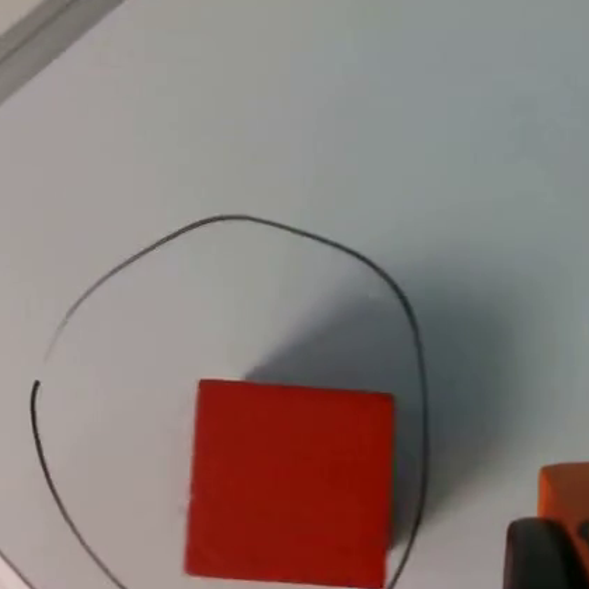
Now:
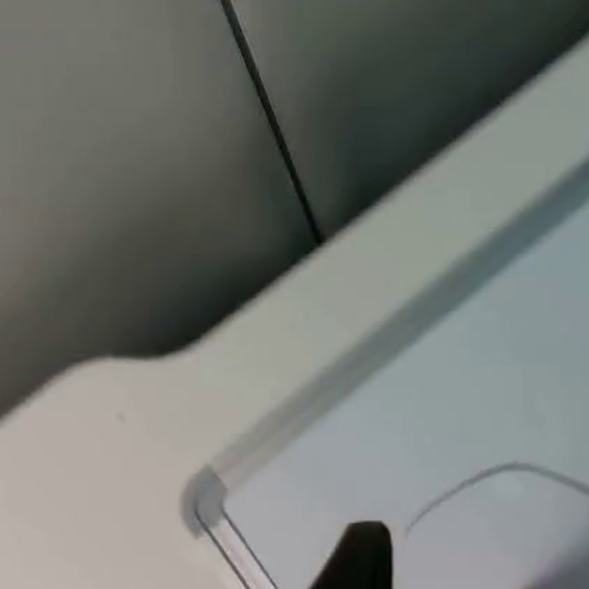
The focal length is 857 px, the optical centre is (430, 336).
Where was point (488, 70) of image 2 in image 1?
out of view
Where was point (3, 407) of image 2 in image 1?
out of view
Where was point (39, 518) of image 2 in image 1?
out of view
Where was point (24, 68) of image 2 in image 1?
out of view
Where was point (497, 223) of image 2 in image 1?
out of view
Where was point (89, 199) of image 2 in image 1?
out of view
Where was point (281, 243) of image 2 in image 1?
out of view
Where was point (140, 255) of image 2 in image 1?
out of view
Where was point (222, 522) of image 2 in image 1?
out of view
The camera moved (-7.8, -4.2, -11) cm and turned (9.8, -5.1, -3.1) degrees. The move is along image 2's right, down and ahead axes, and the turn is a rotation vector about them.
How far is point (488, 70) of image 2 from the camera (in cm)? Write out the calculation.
In image 1: out of view, so can't triangulate
Depth ≈ 53.9 cm
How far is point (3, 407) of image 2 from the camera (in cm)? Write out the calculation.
In image 1: out of view, so can't triangulate
Depth ≈ 49.4 cm
